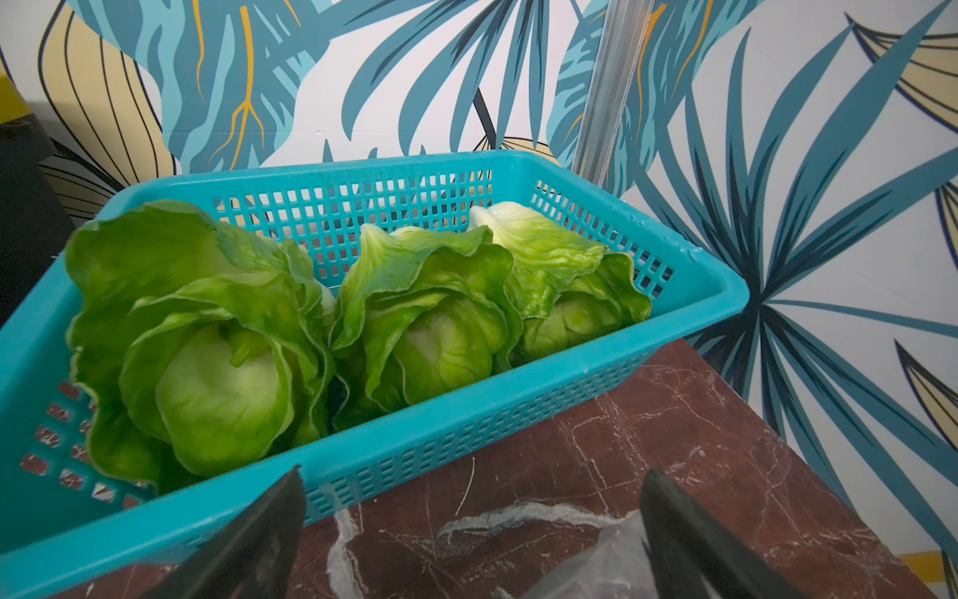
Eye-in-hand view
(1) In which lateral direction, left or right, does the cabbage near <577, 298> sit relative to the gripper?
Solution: Should be right.
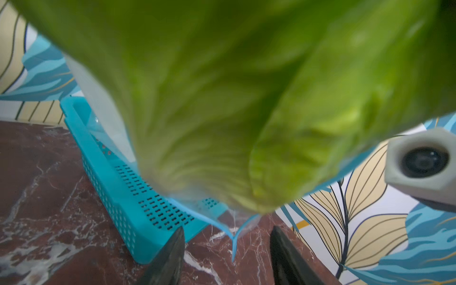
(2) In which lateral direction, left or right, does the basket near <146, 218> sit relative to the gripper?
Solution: Should be left.
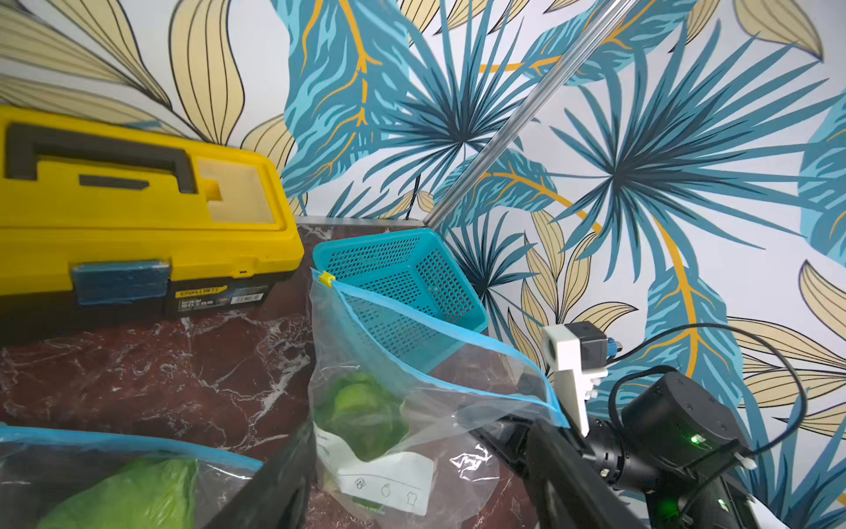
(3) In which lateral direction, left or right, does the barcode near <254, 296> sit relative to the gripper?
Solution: Should be left.
